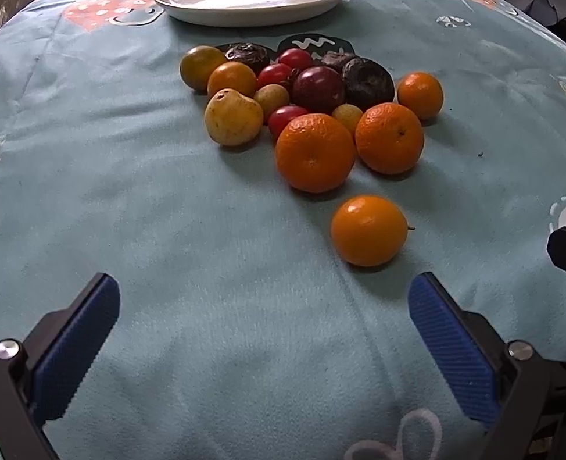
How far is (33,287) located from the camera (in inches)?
6.53

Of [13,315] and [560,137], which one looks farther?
[560,137]

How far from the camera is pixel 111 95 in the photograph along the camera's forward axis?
271 mm

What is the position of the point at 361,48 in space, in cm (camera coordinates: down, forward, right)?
(-17.9, 32.0, 8.2)

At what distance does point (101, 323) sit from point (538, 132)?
12.97 inches

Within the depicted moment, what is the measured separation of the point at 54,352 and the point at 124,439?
0.254 feet

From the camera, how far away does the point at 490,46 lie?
33.4 cm

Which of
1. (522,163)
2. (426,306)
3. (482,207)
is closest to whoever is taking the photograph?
(426,306)

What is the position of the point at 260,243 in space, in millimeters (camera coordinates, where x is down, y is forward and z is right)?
(8, 191, -12)

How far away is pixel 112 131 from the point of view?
0.245m

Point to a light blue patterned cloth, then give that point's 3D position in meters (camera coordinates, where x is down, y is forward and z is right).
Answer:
(88, 153), at (-0.052, 0.230, -0.143)

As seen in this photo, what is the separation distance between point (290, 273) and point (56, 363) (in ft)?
0.411

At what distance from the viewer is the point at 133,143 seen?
0.778 feet

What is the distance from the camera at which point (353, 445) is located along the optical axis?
120 mm

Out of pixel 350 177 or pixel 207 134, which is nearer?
pixel 350 177

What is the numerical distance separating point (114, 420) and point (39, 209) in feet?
0.492

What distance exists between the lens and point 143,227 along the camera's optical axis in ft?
0.642

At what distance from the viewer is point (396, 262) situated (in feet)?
0.599

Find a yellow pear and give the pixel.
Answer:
(232, 117)

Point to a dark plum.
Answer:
[318, 88]
